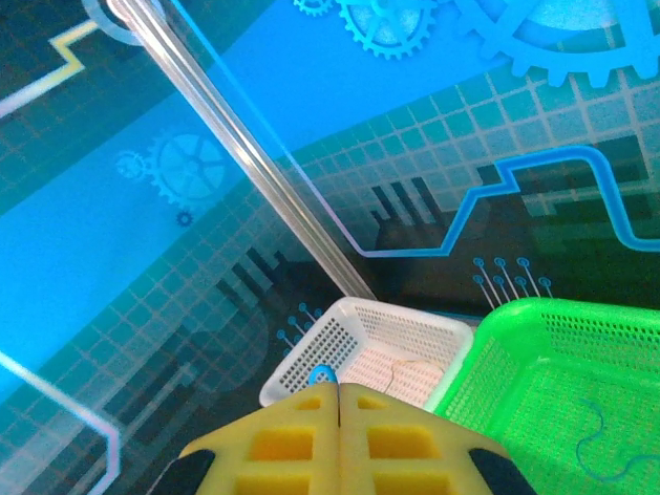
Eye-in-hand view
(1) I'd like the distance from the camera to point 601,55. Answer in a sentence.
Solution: Seen from the camera, point 601,55 lies at a depth of 359 millimeters.
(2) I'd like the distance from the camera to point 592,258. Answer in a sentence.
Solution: Seen from the camera, point 592,258 lies at a depth of 510 millimeters.
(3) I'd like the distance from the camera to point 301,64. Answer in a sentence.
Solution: Seen from the camera, point 301,64 lies at a depth of 579 millimeters.
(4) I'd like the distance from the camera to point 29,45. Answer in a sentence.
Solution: Seen from the camera, point 29,45 lies at a depth of 600 millimeters.
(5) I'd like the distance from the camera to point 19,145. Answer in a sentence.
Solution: Seen from the camera, point 19,145 lies at a depth of 589 millimeters.
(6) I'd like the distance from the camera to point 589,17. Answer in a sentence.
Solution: Seen from the camera, point 589,17 lies at a depth of 347 millimeters.
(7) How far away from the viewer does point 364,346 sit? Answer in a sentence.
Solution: In camera coordinates, point 364,346 has a depth of 836 millimeters.
